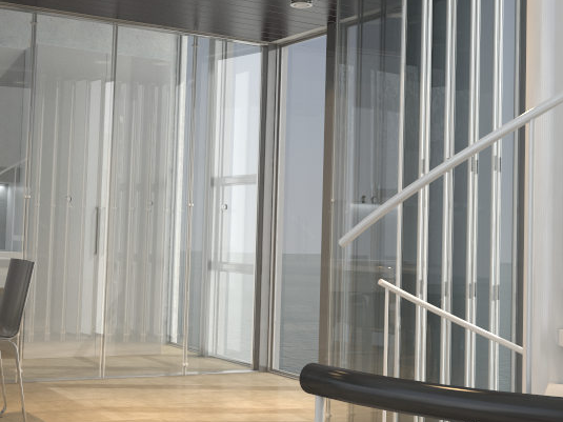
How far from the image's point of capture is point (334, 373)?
2.95 meters

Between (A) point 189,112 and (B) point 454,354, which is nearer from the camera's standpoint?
(B) point 454,354

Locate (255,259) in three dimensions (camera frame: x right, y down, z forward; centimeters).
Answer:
(-22, 39, 767)

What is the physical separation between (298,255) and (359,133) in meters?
2.32

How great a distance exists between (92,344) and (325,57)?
9.24ft

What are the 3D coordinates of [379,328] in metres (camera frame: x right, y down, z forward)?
(0.51, 0.62, 5.05)

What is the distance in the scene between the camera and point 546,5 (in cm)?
364

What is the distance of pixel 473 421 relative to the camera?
267 cm

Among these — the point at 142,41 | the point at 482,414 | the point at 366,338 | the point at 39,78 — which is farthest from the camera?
the point at 142,41

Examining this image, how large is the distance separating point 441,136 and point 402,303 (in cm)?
92

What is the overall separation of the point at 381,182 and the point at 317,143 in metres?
2.26

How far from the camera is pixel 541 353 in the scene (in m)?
3.61

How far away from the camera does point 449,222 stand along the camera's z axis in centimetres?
512

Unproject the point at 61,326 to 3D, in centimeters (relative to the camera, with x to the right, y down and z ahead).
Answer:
(-160, 85, 671)

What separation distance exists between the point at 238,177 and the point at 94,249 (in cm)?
137

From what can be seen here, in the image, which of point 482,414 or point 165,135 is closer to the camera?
point 482,414

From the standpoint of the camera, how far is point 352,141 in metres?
5.34

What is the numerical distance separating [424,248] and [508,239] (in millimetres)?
662

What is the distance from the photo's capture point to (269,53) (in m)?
7.71

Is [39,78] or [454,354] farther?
[39,78]

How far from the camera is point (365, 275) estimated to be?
5176 mm

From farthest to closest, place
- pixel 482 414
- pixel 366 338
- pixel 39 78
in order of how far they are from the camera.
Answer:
pixel 39 78 → pixel 366 338 → pixel 482 414

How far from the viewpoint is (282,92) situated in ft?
25.3
